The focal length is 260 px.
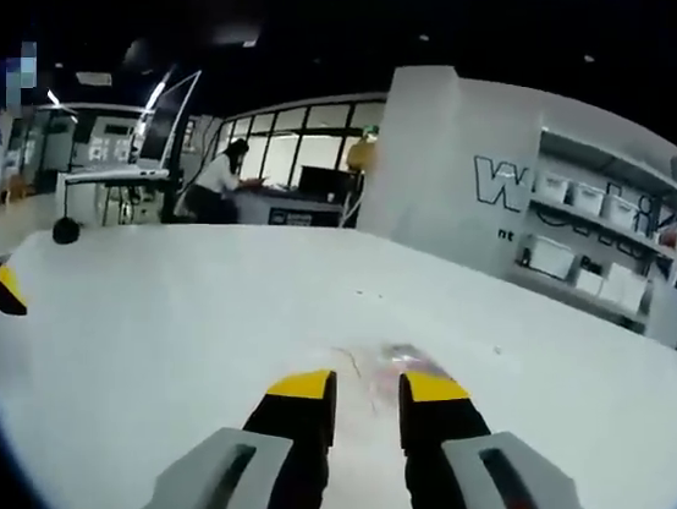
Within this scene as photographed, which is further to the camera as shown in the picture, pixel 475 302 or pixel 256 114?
pixel 256 114

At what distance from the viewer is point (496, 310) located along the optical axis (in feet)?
1.533

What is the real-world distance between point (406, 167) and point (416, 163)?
11.6cm

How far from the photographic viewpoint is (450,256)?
2479 mm

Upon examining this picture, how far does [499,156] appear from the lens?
2.113 m

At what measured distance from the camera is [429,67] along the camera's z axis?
2306 mm

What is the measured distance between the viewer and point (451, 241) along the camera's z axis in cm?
246.8

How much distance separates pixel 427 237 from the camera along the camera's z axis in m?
2.604

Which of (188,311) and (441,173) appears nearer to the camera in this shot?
(188,311)

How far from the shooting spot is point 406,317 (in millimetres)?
365

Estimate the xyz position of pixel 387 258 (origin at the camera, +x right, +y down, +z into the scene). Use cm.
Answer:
(14.2, 1.2, 73.4)

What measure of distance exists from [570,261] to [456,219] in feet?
4.065

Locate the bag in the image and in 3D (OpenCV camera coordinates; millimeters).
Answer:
(383, 360), at (45, 110, 250)

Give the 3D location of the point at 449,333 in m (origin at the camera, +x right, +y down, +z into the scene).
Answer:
(0.157, 0.114, 0.334)

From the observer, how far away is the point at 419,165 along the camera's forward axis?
8.283 feet

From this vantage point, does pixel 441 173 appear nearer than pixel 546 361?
No

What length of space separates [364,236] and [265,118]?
16.619ft

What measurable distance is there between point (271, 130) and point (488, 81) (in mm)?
4140
